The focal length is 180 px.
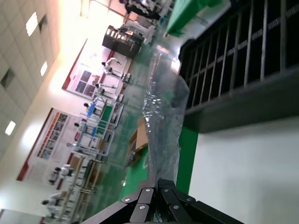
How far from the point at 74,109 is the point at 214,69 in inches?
299.73

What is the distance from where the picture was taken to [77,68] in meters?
7.744

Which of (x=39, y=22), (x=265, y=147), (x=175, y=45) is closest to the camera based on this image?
(x=265, y=147)

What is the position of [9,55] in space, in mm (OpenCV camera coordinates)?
(-3553, -1425, 4659)

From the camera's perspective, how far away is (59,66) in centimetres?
752.0

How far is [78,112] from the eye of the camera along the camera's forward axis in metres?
7.458

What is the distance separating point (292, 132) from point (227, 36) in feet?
0.990

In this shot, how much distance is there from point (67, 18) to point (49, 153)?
5327 millimetres

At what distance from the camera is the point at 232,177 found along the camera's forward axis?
0.485 m

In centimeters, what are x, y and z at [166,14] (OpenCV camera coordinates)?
(58.6, -310.6, 583.4)

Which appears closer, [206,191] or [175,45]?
[206,191]

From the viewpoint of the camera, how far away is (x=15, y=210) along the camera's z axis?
6195 mm

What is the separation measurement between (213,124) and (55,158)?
298.32 inches

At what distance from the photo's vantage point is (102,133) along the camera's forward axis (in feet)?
21.669

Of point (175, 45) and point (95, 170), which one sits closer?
point (175, 45)

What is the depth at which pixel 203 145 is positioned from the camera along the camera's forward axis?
646 millimetres

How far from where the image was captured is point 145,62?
21.367ft
